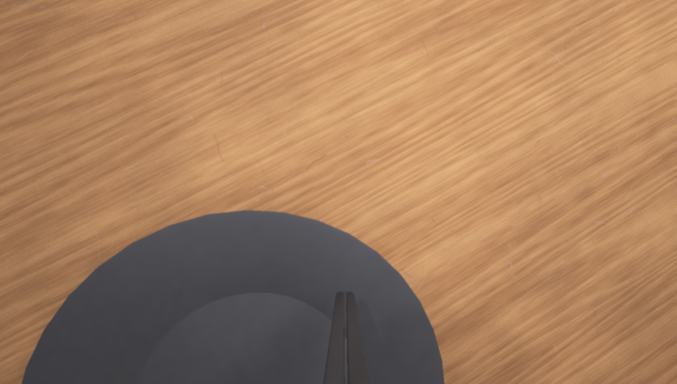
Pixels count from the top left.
closer to viewer the spot at x=471, y=32 vs the spot at x=57, y=203 = the spot at x=57, y=203
the spot at x=380, y=276 ↔ the spot at x=534, y=166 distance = 4.3 inches
the spot at x=57, y=203 to the spot at x=575, y=43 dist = 11.0 inches
viewer distance to the spot at x=534, y=166 = 7.1 inches
range to the spot at x=248, y=288 = 6.0 inches
the spot at x=575, y=43 distance from lens = 7.3 inches
the spot at x=380, y=276 depth value = 6.1 inches
camera range to the spot at x=278, y=191 = 6.3 inches
